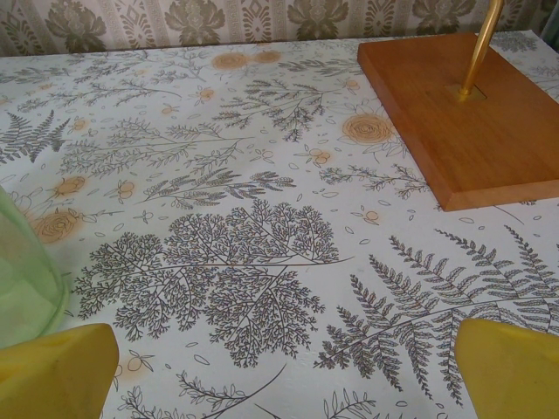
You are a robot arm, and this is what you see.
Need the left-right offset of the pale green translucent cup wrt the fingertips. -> 12.4 centimeters to the left
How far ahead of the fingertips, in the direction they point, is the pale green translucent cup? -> ~6.6 centimeters
